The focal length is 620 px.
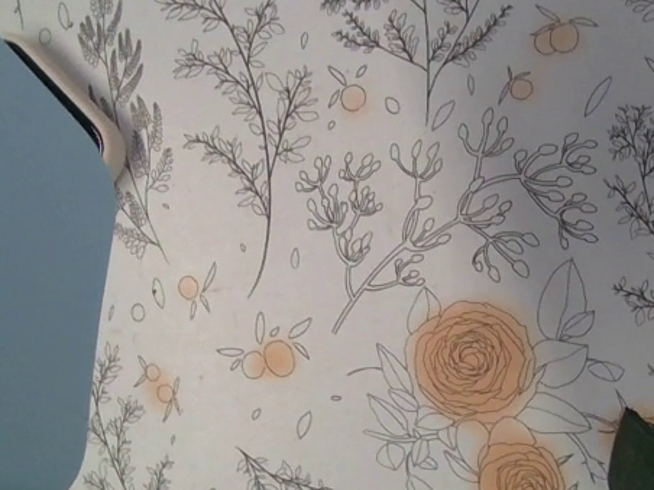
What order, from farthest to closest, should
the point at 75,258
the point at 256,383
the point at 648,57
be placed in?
the point at 256,383 > the point at 648,57 > the point at 75,258

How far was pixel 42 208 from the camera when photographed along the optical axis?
0.102 metres

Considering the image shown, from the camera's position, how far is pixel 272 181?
219mm

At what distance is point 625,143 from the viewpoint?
19.1 cm

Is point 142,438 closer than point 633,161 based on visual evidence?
No

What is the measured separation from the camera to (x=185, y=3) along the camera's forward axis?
0.754ft

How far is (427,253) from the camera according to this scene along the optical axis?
20.5cm

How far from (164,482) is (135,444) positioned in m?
0.018

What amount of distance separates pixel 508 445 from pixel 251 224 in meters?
0.113

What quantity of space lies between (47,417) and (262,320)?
5.41 inches

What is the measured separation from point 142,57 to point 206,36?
0.088ft

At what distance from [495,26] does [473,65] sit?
0.56 inches

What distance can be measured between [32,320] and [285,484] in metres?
0.149

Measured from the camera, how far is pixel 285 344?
0.217 metres

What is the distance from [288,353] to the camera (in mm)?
216

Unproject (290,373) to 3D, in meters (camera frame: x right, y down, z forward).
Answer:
(-0.013, 0.045, 0.216)

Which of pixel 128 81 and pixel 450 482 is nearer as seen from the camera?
pixel 450 482

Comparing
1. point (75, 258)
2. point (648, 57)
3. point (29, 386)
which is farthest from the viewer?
point (648, 57)

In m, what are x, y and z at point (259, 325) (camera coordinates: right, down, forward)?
(-0.024, 0.029, 0.219)

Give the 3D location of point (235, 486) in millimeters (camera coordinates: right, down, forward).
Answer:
(-33, 86, 220)

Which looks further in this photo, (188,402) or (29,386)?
(188,402)

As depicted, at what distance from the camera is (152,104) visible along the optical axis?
232 mm

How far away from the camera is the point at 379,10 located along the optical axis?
211 millimetres
